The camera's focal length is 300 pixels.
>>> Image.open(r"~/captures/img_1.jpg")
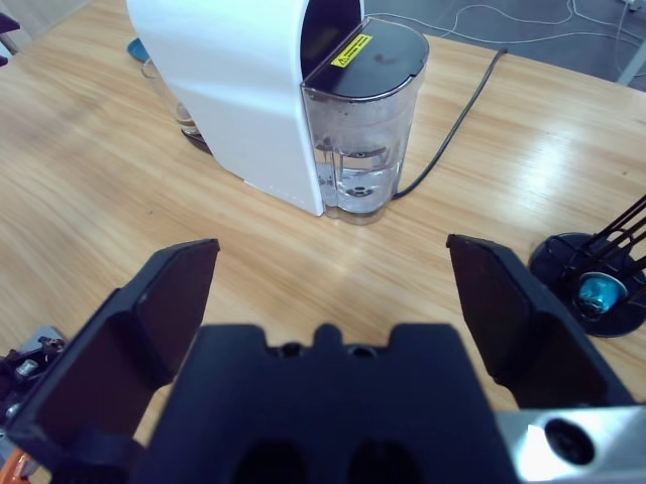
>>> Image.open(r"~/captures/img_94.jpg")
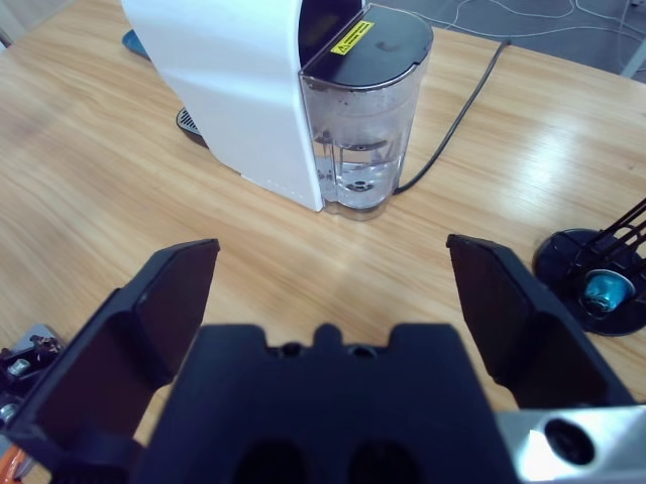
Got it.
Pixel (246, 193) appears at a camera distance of 38.2 centimetres.
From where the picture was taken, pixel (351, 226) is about 34.6 centimetres away.
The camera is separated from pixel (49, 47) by 61.9 centimetres.
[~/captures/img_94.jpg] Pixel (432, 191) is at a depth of 35.7 centimetres.
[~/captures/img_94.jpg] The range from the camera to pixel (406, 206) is 35.1 centimetres.
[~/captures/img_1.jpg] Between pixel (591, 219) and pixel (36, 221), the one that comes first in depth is pixel (591, 219).
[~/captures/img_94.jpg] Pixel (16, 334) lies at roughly 32.2 centimetres from the camera.
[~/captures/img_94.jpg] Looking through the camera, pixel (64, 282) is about 34.7 centimetres away.
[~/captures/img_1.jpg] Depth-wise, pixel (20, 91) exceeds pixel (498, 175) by 21.1 centimetres.
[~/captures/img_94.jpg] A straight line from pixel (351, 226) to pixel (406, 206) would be 6.8 centimetres long.
